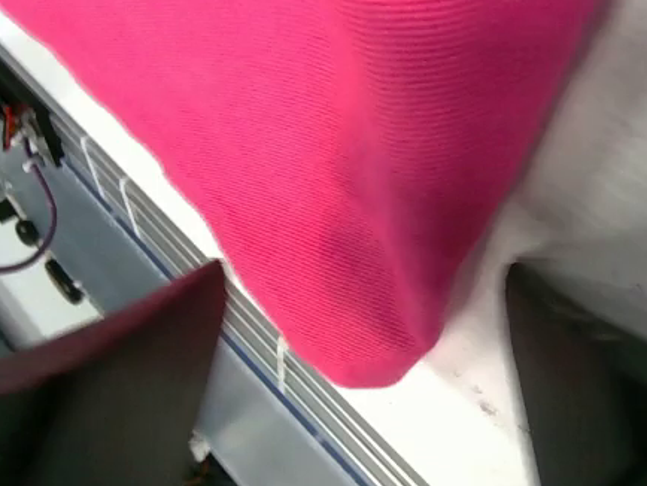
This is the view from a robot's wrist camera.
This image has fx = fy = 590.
Does the pink fabric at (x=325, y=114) lie left or right of the jaws? Left, I think.
Along the line the hand is pointing, how far ahead of the fingertips does the pink fabric lie? Still 3.2 centimetres.
